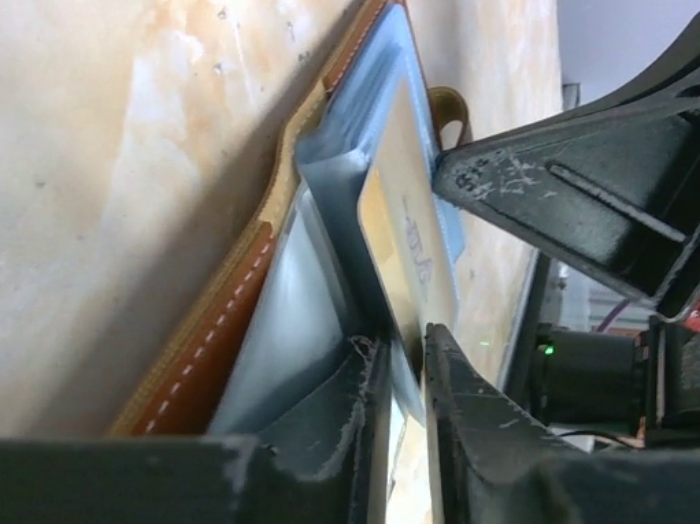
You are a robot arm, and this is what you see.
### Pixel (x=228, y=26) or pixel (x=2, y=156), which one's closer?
pixel (x=2, y=156)

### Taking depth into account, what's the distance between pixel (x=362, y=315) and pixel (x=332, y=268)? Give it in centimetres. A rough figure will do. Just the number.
2

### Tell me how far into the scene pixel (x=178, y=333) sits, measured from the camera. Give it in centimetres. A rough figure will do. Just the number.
9

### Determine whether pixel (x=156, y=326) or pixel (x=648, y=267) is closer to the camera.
pixel (x=156, y=326)

